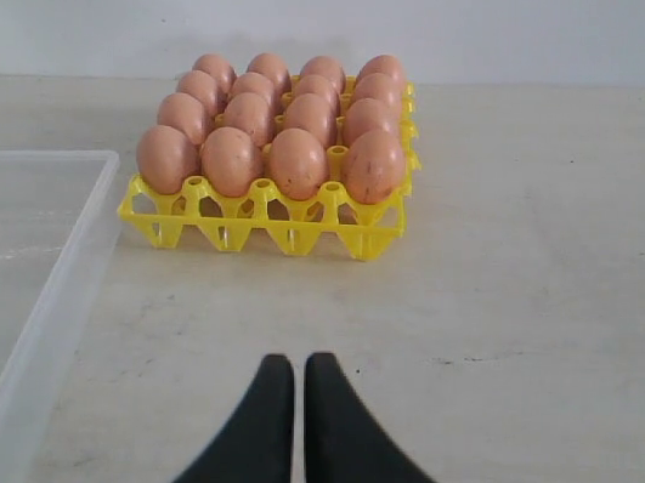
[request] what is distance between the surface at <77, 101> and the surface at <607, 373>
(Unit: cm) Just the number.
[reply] 55.7
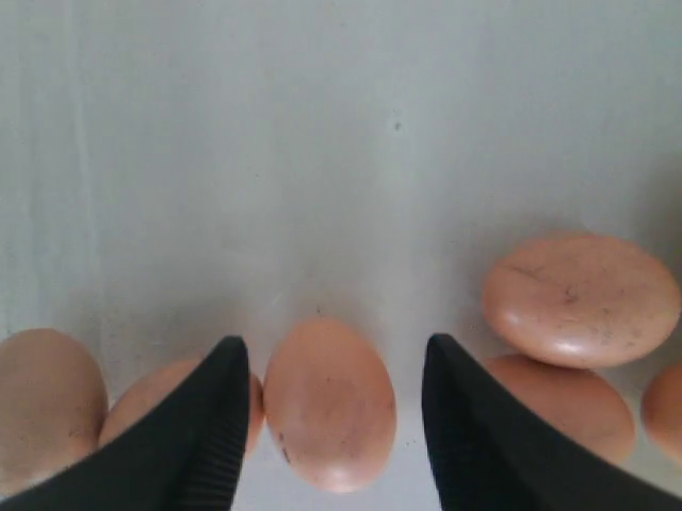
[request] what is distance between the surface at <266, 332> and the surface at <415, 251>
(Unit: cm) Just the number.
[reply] 6.4
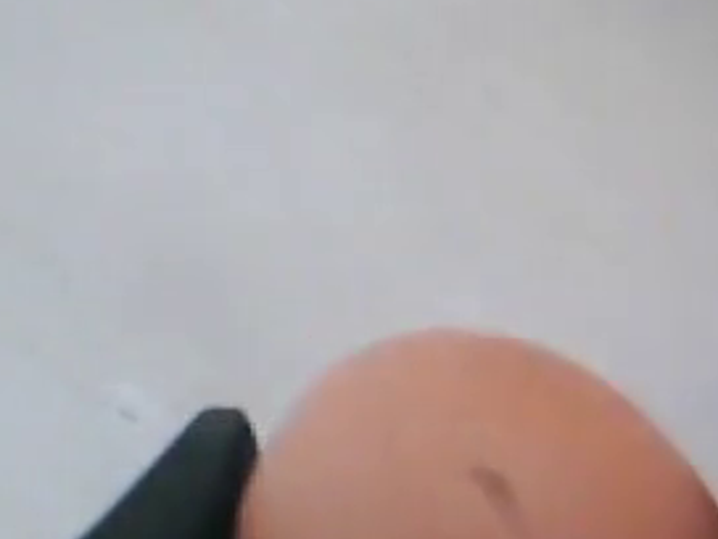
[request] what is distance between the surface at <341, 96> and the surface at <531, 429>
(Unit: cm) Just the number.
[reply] 7.0
